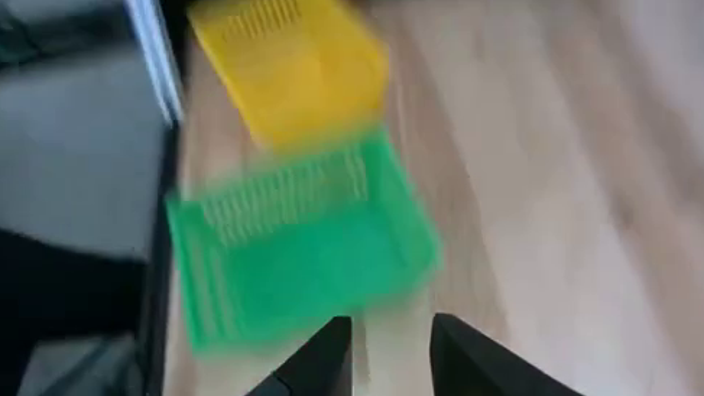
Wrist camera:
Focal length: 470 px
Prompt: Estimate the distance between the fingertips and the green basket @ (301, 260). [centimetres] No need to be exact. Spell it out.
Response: Twenty-four centimetres.

